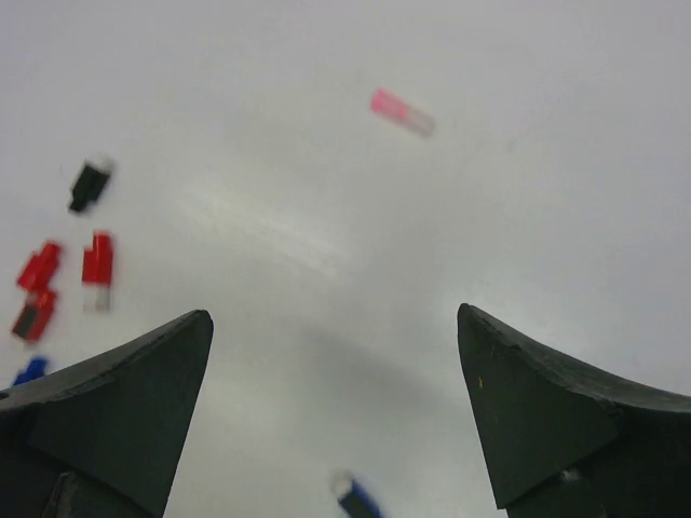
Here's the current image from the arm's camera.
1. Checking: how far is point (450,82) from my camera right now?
Around 266mm
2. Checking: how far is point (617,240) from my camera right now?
Around 250mm
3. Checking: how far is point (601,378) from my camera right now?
Around 85mm
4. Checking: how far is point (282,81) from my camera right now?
Around 275mm
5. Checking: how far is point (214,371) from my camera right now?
Around 265mm
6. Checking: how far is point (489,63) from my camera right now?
Around 264mm
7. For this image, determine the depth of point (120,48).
Around 286mm
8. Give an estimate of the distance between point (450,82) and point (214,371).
Around 233mm
